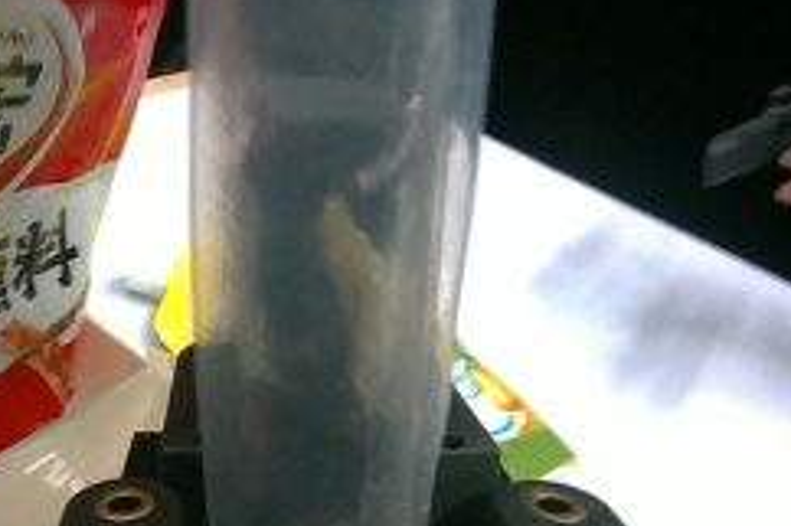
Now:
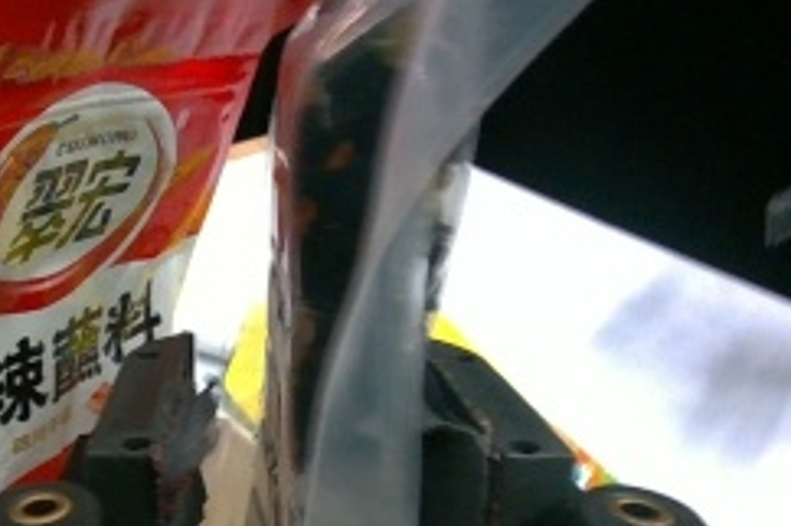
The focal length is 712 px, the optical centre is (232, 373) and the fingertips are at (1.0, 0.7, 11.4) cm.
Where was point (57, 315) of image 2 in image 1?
out of view
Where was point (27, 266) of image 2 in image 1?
out of view
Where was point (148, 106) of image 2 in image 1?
[46, 3]
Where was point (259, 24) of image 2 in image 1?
out of view
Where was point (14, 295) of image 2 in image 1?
out of view
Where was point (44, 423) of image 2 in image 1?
out of view
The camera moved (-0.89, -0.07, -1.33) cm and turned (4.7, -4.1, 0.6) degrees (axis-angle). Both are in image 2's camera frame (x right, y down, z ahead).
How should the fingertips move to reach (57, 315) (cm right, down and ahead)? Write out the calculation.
In image 1: out of view, so can't triangulate
Depth by eye ≈ 19.9 cm
Right of the camera = (x - centre x) · depth / focal length = (57 - 232) · 19.9 / 712 = -4.9 cm
Down from the camera = (y - centre y) · depth / focal length = (315 - 373) · 19.9 / 712 = -1.6 cm
From the fingertips = (right, down, depth) - fingertips = (-4.9, -1.6, 19.9) - (1.0, 0.7, 11.4) = (-5.9, -2.3, 8.5) cm
Between the fingers? no
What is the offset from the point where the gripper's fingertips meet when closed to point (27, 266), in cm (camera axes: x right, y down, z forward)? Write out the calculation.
In image 1: out of view, so can't triangulate
Depth by eye ≈ 17.7 cm
Right of the camera = (x - centre x) · depth / focal length = (27 - 232) · 17.7 / 712 = -5.1 cm
Down from the camera = (y - centre y) · depth / focal length = (266 - 373) · 17.7 / 712 = -2.7 cm
From the fingertips = (right, down, depth) - fingertips = (-5.1, -2.7, 17.7) - (1.0, 0.7, 11.4) = (-6.1, -3.4, 6.3) cm
Between the fingers? no
